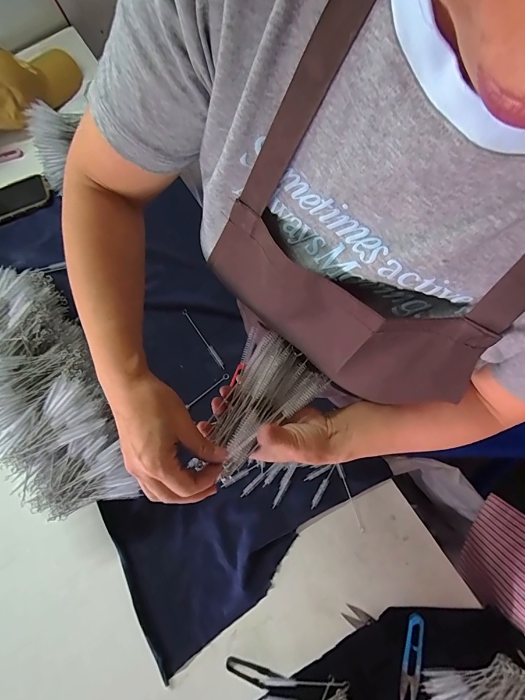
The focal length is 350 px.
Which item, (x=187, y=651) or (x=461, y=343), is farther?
(x=187, y=651)

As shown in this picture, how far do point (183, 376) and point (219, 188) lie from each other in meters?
0.463

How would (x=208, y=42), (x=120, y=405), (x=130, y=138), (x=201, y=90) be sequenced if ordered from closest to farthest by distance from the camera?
(x=208, y=42) → (x=201, y=90) → (x=130, y=138) → (x=120, y=405)

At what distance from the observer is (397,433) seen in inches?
14.41

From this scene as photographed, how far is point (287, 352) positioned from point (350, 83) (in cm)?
25.3

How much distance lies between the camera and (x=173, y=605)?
57.5cm

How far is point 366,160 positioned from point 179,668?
723 millimetres

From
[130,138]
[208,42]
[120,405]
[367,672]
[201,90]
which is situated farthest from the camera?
[367,672]

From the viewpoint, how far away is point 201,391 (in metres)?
0.661

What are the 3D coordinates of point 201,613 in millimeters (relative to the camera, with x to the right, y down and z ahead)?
(-100, 428, 571)

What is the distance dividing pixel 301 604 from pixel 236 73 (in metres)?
0.683

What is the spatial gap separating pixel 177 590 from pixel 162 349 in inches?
16.35

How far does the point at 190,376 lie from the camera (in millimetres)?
667

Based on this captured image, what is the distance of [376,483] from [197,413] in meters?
0.342

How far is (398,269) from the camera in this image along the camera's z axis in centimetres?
20.9

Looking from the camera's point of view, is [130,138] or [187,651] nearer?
[130,138]

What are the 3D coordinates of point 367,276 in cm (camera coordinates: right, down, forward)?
(6.7, -4.7, 22.5)

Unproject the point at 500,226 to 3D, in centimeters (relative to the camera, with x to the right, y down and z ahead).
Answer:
(11.8, -6.1, 17.3)

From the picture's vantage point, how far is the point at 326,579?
1.898 feet

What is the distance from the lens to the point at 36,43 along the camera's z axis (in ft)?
2.856

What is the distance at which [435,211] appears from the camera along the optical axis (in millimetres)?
187

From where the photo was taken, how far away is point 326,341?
0.907 feet

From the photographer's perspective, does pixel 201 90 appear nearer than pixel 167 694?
Yes
